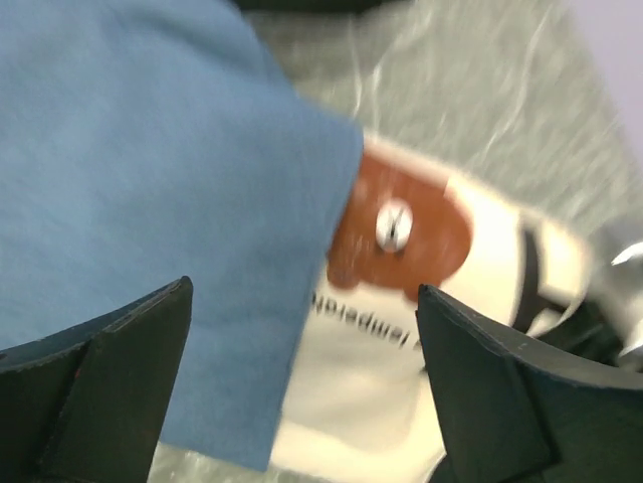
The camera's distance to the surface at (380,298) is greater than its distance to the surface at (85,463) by 0.16 meters.
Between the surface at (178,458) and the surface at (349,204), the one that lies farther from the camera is the surface at (178,458).
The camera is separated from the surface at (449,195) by 0.24 meters.
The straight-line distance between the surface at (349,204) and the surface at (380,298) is 0.06 meters.
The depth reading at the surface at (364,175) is 0.23 meters.
